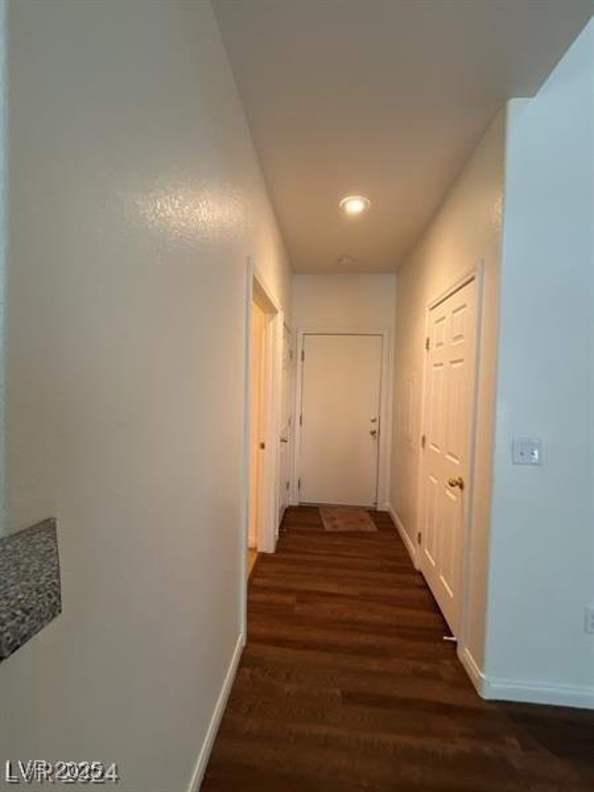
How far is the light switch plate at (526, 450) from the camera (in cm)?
159.0
